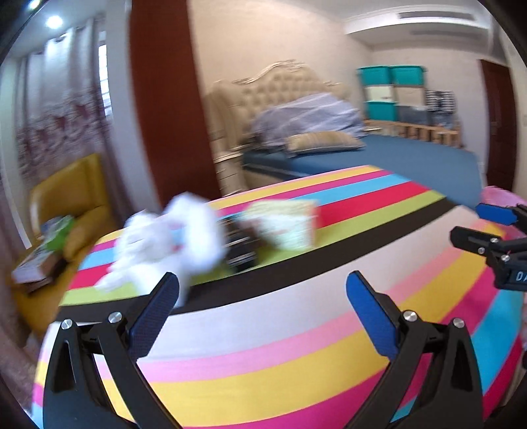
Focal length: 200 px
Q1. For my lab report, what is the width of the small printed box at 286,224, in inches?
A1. I'd estimate 2.4 in.

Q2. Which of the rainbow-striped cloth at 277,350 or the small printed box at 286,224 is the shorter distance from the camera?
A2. That would be the rainbow-striped cloth.

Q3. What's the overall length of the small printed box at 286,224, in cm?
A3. I'd put the small printed box at 286,224 at 8.4 cm.

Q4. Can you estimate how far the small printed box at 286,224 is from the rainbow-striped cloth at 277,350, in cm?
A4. roughly 14.1 cm

